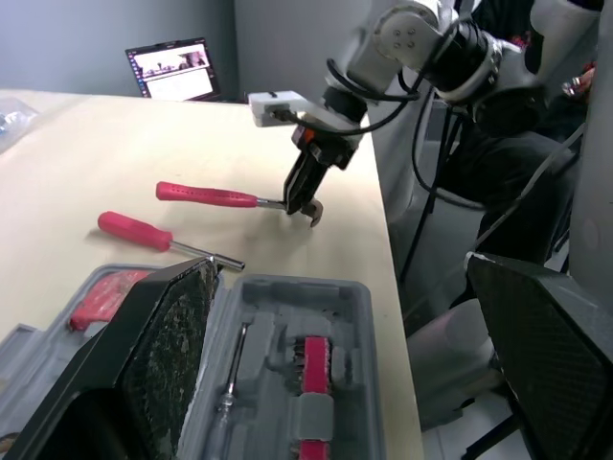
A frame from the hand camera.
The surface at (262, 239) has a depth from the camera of 40.0 cm.
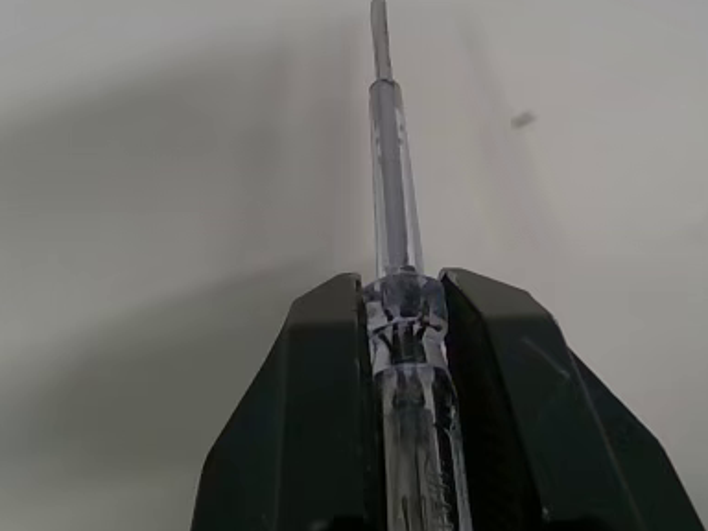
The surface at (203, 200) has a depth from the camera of 13.2 cm.
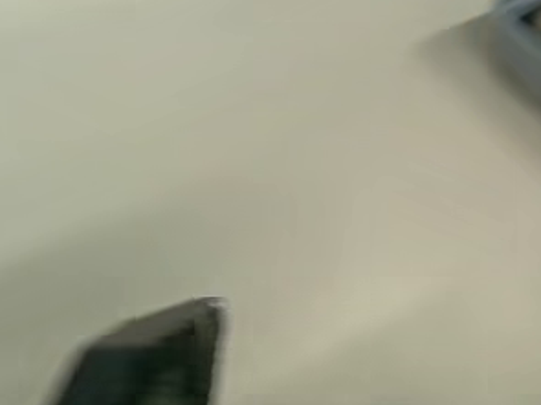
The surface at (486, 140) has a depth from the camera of 23.2 cm.
